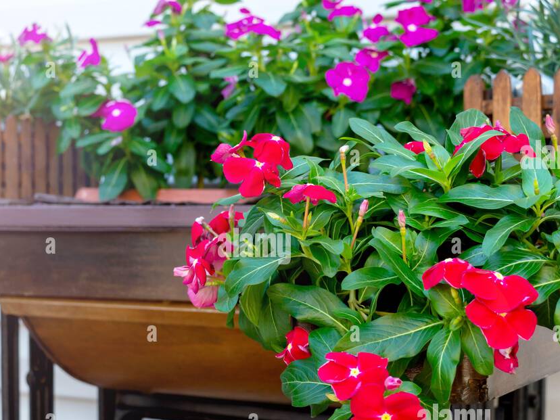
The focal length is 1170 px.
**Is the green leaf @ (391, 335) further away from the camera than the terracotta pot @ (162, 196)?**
nope

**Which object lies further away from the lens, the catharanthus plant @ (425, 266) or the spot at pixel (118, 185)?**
spot at pixel (118, 185)

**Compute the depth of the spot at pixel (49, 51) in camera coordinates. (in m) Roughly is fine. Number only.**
1.25

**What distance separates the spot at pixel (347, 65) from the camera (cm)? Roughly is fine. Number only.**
110

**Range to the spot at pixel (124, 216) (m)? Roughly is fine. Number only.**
0.98

